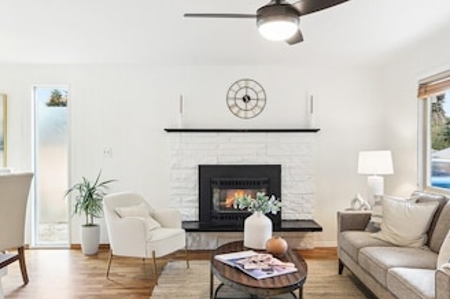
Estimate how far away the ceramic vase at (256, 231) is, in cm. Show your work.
Endpoints: (258, 211), (258, 250)
Real span ≈ 32.5 cm
Apparent span = 250 - 211 = 39 px
Focal length ≈ 370 px
Depth = focal length * real span / apparent span = 370 * 32.5 / 39 = 308.3 cm
